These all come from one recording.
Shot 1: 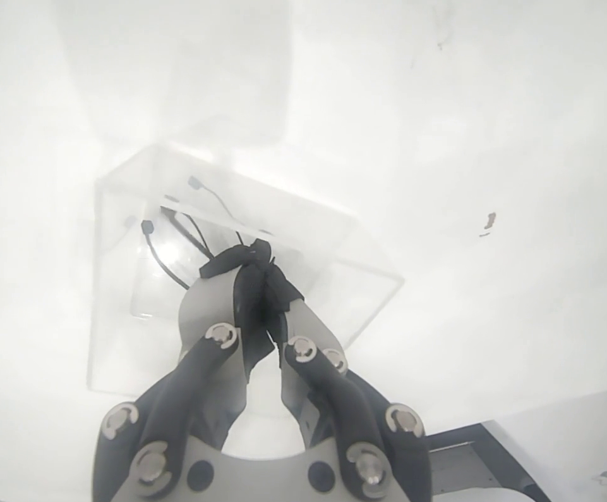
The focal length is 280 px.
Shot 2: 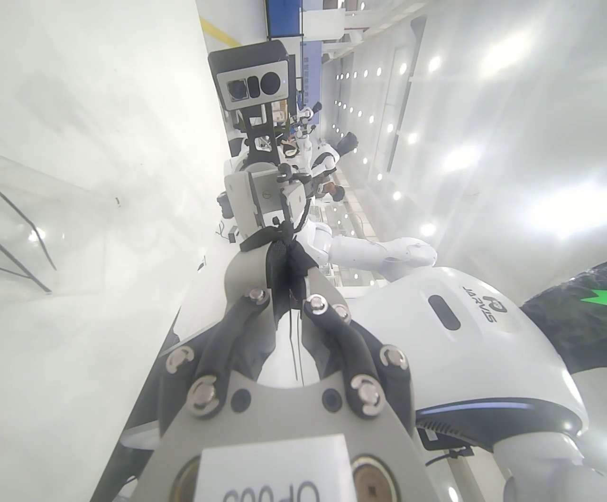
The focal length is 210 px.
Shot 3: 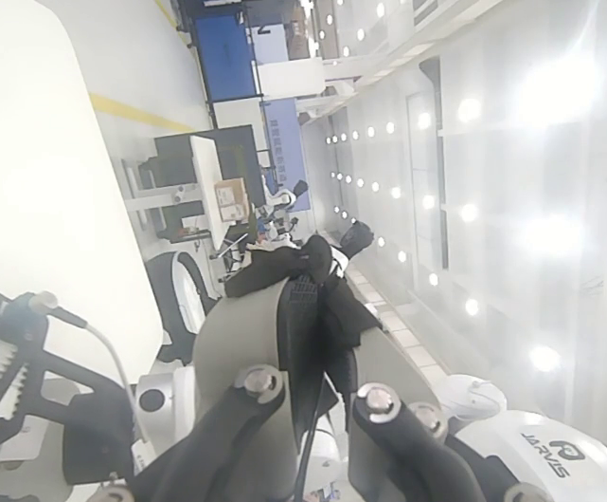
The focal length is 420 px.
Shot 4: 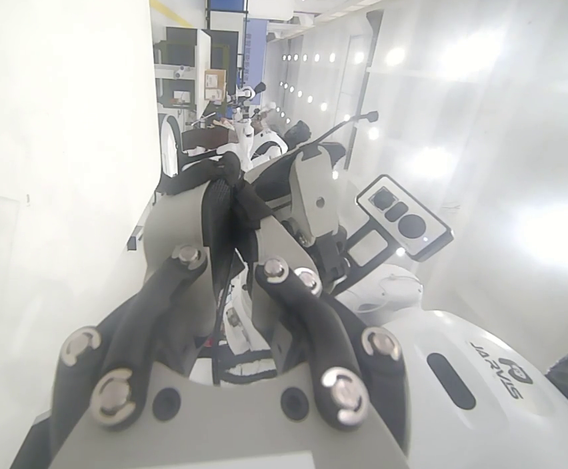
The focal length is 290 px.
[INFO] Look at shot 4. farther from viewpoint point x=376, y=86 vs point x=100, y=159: Point x=376, y=86
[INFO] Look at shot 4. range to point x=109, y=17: 36.3 cm
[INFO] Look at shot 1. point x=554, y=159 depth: 13.2 cm
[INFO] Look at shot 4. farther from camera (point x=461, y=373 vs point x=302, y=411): Point x=461, y=373
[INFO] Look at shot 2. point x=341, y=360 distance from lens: 7.1 cm
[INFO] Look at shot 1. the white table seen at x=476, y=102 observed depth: 11.5 cm
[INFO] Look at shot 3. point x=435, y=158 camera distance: 631.2 cm
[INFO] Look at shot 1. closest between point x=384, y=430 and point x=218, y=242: Point x=384, y=430
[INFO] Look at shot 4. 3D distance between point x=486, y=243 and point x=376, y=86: 325.0 cm
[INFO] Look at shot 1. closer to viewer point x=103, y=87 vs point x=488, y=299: Point x=103, y=87
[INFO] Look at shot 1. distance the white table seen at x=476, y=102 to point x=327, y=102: 5.4 cm
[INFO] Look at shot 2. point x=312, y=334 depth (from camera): 8.6 cm
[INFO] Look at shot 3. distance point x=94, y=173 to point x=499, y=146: 526.9 cm
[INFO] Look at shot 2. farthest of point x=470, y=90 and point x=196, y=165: Point x=470, y=90
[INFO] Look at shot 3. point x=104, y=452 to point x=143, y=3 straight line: 470.5 cm
